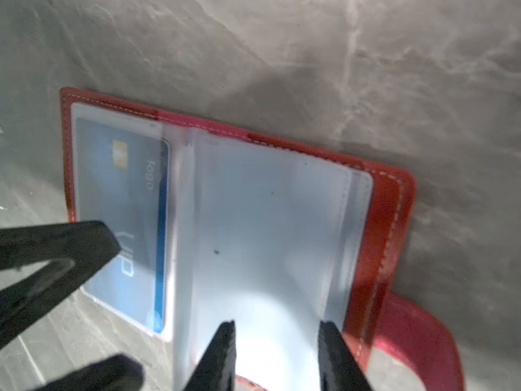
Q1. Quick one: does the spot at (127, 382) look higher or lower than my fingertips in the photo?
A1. lower

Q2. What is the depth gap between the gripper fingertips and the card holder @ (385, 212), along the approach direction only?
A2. 17 mm

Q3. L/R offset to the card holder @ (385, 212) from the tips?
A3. 38 mm right

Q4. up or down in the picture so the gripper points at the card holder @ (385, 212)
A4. up

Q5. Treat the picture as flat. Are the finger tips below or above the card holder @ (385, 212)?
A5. below

